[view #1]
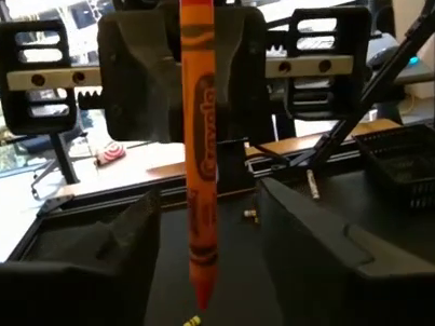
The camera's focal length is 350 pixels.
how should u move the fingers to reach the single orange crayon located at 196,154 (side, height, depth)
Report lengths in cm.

0.2 centimeters left, 1.8 centimeters up and 0.8 centimeters back.

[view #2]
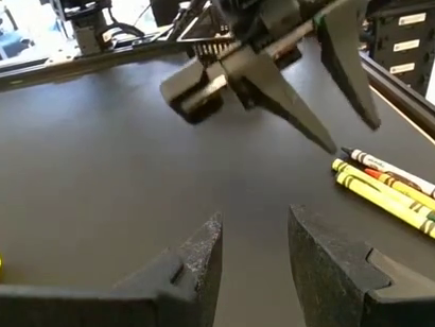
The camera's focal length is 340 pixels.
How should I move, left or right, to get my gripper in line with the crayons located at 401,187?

Right.

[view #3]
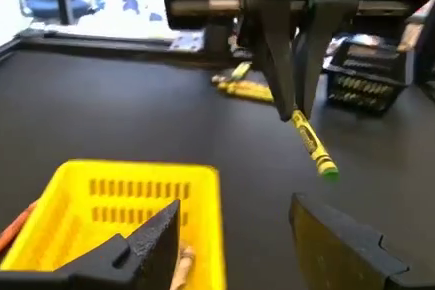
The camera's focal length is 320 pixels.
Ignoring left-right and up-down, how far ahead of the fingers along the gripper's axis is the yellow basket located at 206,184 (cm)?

Roughly 11.2 centimeters.

